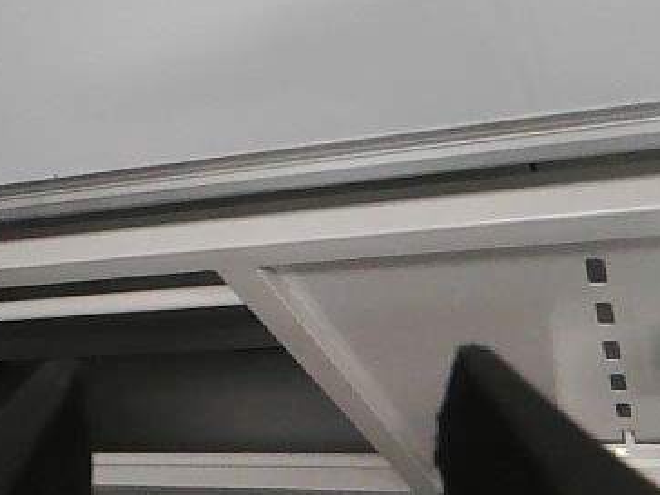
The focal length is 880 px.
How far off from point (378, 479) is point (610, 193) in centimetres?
40.5

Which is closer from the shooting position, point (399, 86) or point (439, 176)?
point (399, 86)

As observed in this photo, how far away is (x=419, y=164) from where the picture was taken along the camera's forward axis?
0.958ft

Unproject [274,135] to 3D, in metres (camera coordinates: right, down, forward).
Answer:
(-0.018, -0.038, 0.294)

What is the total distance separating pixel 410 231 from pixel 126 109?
0.377 ft

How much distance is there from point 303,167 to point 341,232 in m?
0.046

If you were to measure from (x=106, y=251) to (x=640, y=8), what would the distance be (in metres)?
0.234

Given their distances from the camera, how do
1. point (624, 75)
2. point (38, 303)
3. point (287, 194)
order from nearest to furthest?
point (624, 75) < point (287, 194) < point (38, 303)

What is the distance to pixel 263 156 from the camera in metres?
0.304

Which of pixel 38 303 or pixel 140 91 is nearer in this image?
pixel 140 91

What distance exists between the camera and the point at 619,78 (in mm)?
258

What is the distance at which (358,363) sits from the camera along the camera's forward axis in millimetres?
482

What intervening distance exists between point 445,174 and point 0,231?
0.661 ft

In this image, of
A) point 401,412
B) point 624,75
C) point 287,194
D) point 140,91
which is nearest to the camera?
point 624,75

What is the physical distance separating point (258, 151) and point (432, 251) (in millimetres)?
83

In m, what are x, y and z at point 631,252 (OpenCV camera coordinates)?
(0.116, 0.002, 0.354)

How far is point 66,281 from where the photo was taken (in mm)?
398

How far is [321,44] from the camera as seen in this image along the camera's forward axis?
0.836 feet

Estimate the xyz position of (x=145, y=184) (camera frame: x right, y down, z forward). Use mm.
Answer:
(-68, -23, 322)

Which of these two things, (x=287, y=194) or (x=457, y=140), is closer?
(x=457, y=140)

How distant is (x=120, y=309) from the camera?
1.421 ft

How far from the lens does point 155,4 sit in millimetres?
244

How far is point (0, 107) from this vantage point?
0.291 metres
